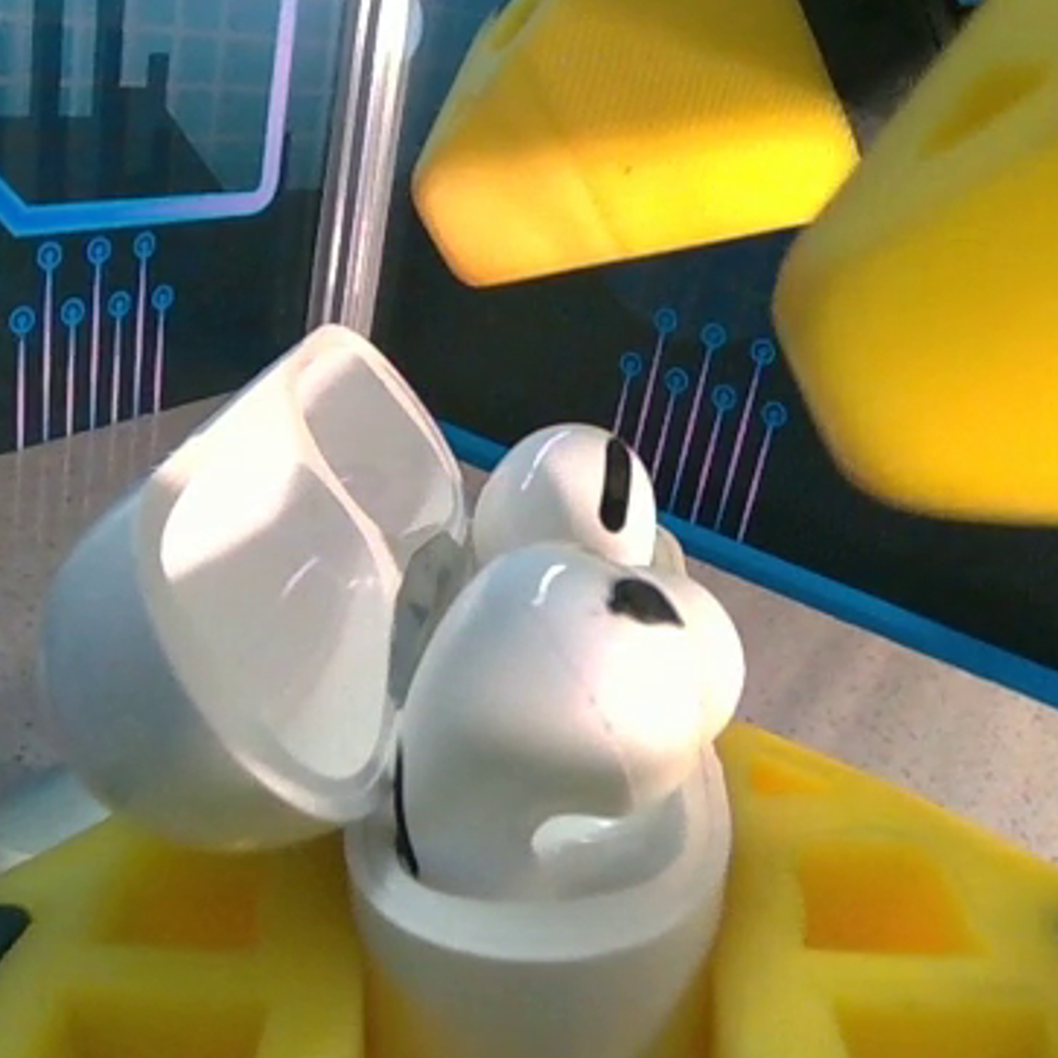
Prompt: If this photo were flipped vertically, which side would the lid be on, left or right?
Response: left

Prompt: Sliding the lid straight sideways out of the frame, which way is the shorter trip, right or left?
Response: left

